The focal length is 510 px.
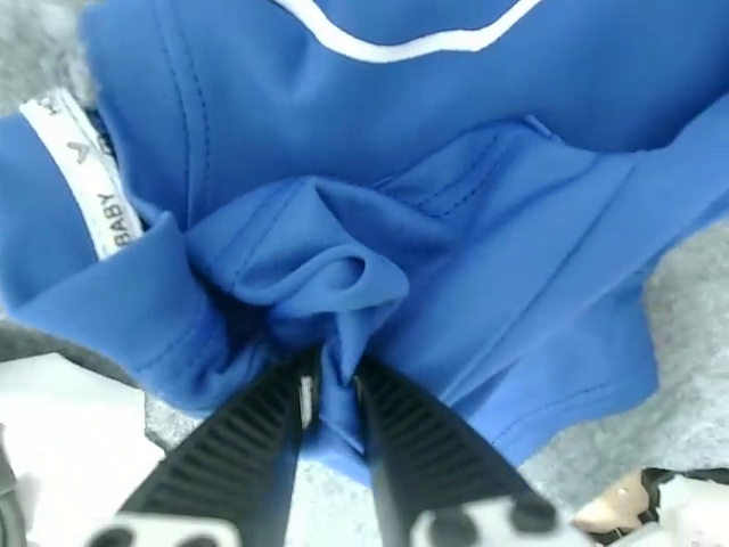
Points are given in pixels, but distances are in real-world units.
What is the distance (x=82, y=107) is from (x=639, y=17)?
13.6 centimetres

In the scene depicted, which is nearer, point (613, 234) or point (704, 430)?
point (613, 234)

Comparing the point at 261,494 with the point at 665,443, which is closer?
the point at 261,494

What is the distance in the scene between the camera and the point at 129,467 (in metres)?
0.172

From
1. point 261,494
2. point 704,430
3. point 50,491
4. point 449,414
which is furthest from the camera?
point 704,430

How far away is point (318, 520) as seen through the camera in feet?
0.714

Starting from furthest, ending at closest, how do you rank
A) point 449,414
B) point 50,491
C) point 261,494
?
point 50,491 → point 449,414 → point 261,494

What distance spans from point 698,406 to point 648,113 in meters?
0.128

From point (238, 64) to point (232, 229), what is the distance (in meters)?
0.039

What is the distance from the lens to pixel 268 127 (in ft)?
0.422

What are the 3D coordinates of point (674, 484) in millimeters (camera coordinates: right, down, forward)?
(132, 89, 217)

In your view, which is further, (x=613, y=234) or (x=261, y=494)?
(x=613, y=234)

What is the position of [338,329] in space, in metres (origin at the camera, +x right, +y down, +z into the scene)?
(-0.006, 0.013, 0.124)

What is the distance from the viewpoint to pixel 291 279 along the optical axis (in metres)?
0.121

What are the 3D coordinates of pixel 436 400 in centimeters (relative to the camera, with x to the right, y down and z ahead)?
(1.6, 2.7, 11.0)

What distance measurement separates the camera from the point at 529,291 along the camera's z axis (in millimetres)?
127

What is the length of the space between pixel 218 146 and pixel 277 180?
0.056ft

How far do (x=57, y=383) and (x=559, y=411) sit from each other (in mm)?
160

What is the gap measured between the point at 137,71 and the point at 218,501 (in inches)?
3.77

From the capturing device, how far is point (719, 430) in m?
0.210

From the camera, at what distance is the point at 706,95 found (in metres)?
0.137

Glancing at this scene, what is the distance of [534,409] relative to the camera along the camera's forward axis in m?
0.173

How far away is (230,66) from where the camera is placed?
12.1cm
